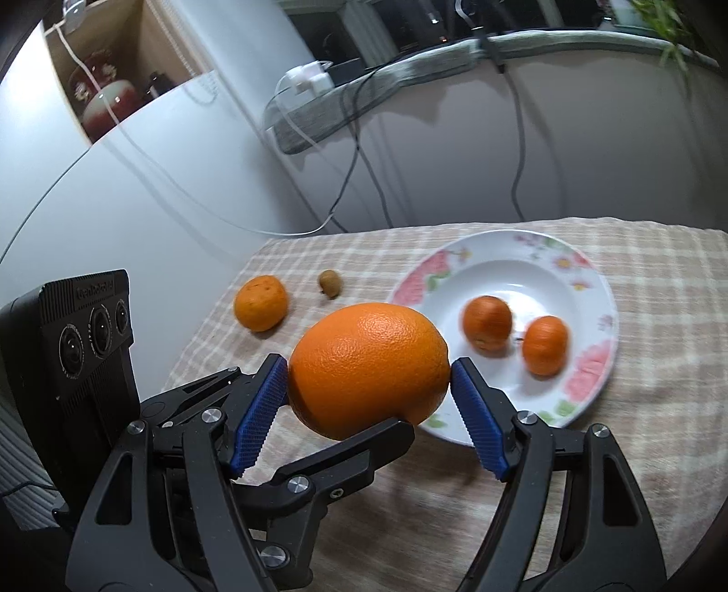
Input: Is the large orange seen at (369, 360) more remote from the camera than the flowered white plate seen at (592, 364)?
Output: No
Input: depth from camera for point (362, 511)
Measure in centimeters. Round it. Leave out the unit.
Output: 15
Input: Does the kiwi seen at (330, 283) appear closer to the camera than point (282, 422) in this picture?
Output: No
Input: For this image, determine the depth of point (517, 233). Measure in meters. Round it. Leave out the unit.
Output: 0.21
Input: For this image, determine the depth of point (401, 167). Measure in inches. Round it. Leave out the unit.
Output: 18
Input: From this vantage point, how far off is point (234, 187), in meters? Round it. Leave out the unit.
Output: 0.50
